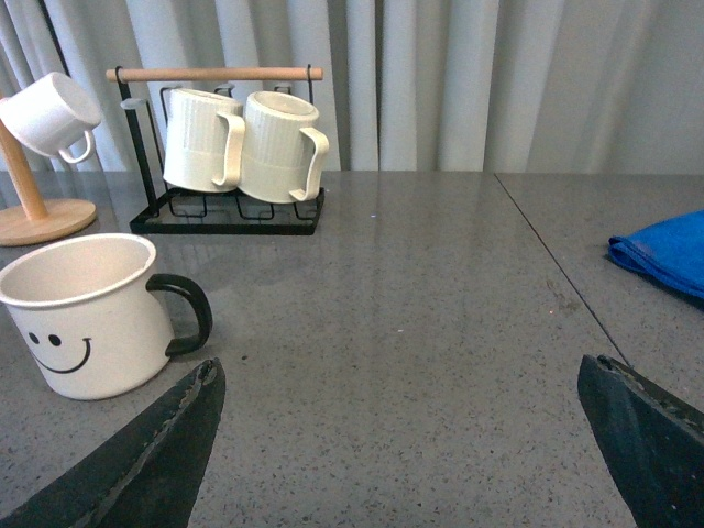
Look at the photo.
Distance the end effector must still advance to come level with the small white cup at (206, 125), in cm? 35.7 centimeters
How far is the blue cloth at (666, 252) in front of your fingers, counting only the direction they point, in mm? 289 millimeters
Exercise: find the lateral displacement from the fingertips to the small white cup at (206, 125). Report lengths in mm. Left 150 millimeters
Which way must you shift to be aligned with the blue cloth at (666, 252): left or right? Right
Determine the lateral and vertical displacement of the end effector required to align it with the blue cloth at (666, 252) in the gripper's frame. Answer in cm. Right 28.8 centimeters; down 12.2 centimeters
